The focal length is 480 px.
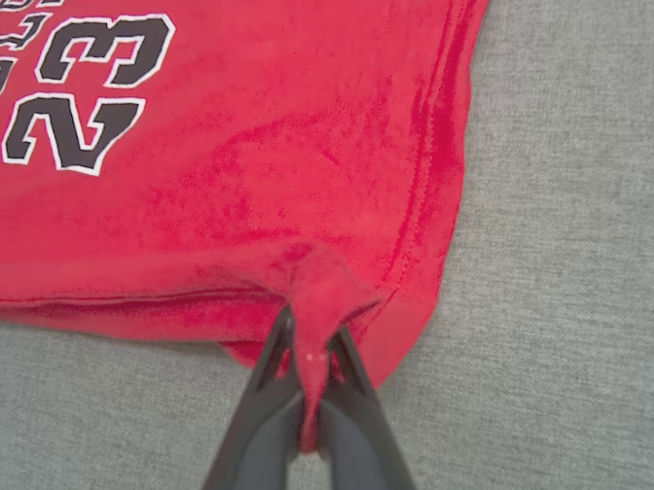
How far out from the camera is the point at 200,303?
162 millimetres

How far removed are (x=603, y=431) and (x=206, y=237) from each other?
13.4cm

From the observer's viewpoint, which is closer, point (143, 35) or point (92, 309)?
point (92, 309)

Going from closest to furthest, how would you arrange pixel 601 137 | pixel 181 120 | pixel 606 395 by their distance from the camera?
pixel 606 395 < pixel 601 137 < pixel 181 120

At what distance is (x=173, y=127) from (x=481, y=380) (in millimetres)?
145

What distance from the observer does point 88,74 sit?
213 mm

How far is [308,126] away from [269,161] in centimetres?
1.9

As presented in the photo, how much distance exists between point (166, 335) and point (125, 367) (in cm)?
2.5

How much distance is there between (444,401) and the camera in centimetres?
14.1

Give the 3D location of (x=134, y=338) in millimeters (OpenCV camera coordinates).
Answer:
(-70, 34, 168)

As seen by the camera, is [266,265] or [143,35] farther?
[143,35]

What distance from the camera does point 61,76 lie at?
21.7cm

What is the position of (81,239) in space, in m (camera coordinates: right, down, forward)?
(-0.098, -0.002, 0.184)

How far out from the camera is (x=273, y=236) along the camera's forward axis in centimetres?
16.1

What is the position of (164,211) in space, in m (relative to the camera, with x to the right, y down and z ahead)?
(-0.061, -0.013, 0.178)

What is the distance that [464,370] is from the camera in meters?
0.14

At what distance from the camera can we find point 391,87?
0.17 meters

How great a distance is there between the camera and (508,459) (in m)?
0.13

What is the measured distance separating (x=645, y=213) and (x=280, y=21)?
14.7cm

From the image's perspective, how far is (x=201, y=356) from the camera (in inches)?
6.46

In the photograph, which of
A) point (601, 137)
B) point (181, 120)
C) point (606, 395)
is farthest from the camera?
point (181, 120)

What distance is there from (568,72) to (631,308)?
8.1 centimetres
